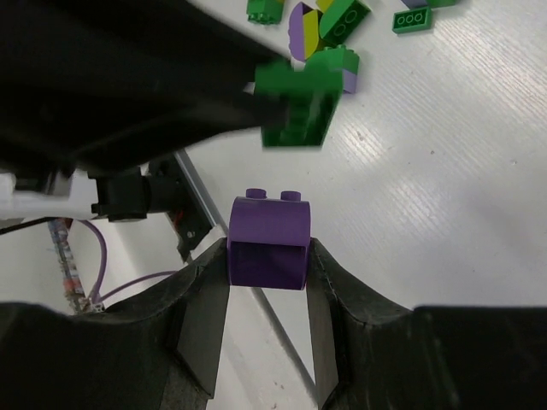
**Question:** Which side of the green brick at (419, 19) is the purple lego at (270, 230) on, right or left?
**Answer:** left

**Question:** To push the purple lego at (270, 230) closer to the green brick at (419, 19), which way in the camera image should the gripper shove it, left or right?
**Answer:** right

